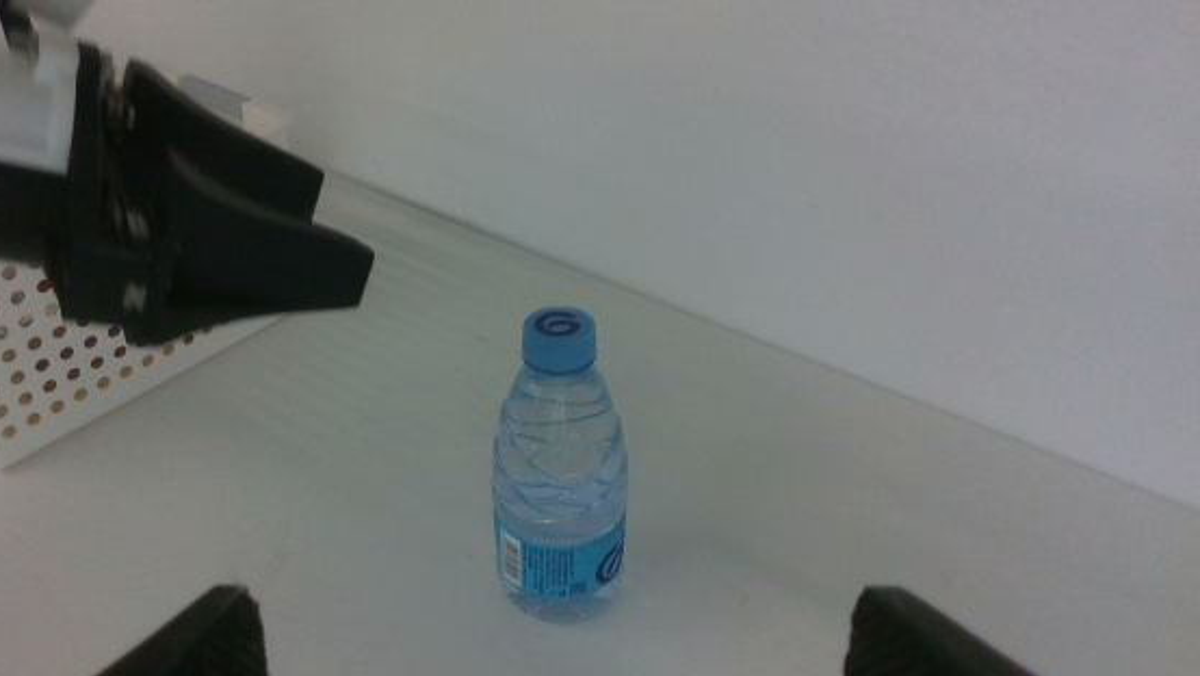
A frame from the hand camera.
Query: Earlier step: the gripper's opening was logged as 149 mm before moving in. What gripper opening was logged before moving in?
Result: The logged gripper opening was 149 mm.
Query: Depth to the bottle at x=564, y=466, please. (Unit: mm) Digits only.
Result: 437
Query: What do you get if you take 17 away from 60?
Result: You get 43.
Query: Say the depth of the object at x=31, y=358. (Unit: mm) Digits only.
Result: 560
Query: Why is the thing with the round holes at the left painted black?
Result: It's white, not black.
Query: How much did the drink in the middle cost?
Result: I can't tell its price from a photo.
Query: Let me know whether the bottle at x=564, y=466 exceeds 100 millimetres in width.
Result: nope
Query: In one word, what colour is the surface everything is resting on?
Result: White
